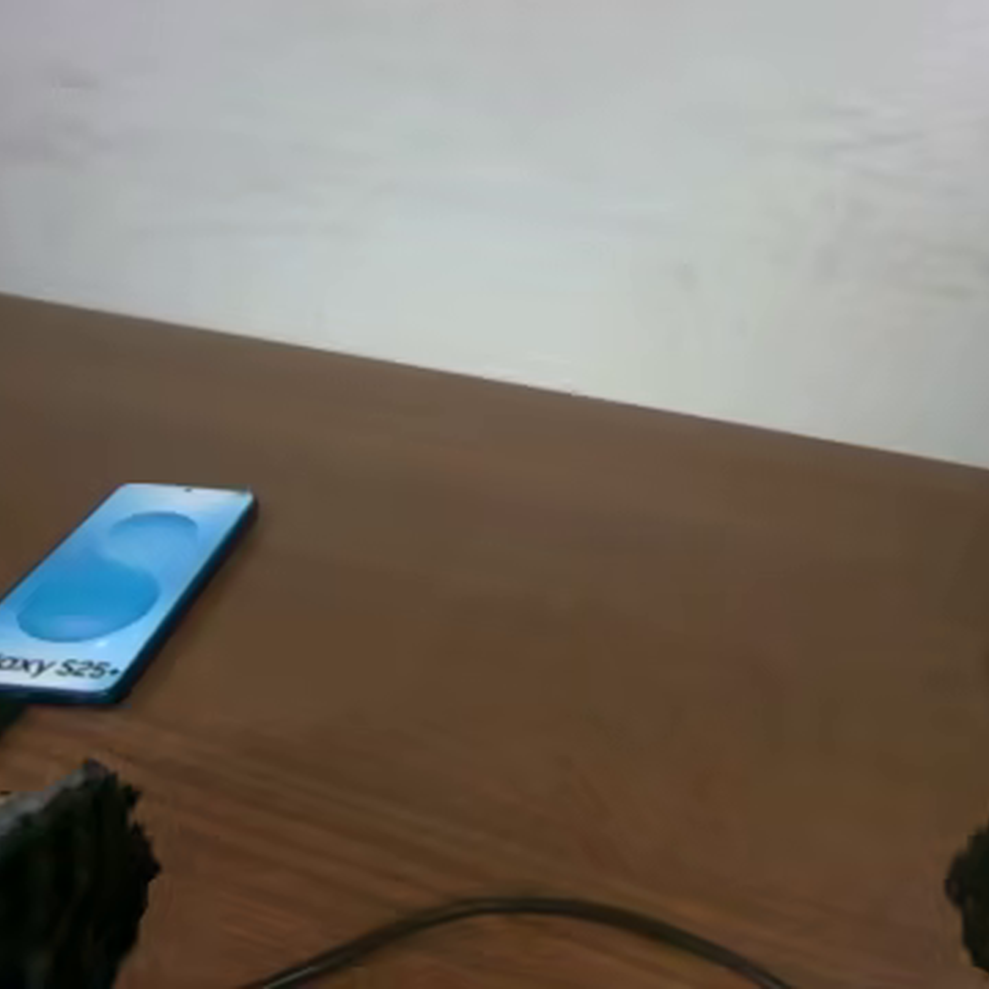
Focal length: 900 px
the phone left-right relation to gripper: left
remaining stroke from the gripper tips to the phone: 22.7 cm
